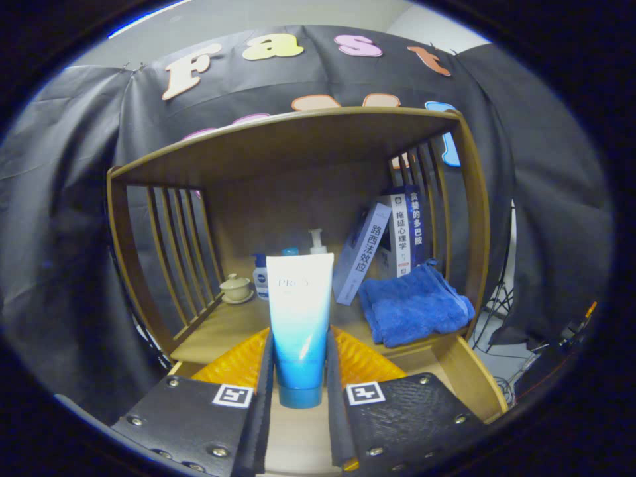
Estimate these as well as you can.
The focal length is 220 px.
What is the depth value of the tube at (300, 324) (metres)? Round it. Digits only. 0.11
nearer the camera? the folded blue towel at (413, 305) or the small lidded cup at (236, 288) folded blue towel
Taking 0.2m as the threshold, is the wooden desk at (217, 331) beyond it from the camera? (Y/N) Y.
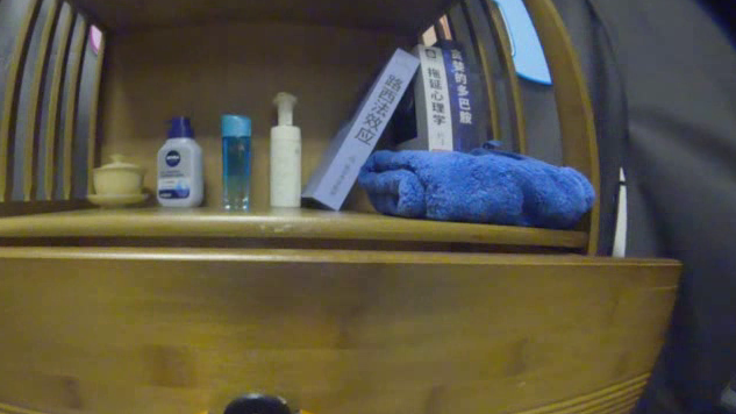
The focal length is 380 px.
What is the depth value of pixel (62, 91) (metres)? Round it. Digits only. 0.35
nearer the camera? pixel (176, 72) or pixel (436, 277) pixel (436, 277)
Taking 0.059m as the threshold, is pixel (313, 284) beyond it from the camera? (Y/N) Y.
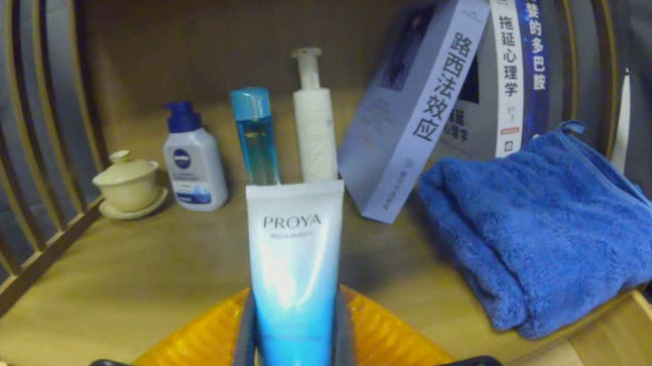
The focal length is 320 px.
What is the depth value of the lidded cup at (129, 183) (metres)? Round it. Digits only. 0.31
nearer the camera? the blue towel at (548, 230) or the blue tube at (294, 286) blue tube
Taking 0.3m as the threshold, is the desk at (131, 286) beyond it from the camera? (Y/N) N.
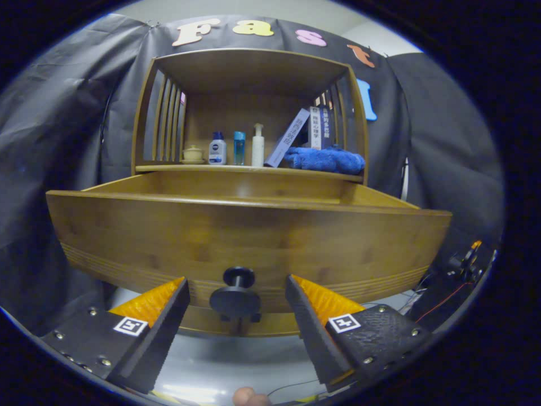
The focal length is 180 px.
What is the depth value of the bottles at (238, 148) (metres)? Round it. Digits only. 0.61
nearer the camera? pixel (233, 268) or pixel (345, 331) pixel (345, 331)
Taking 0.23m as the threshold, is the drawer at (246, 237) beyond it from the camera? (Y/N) N.
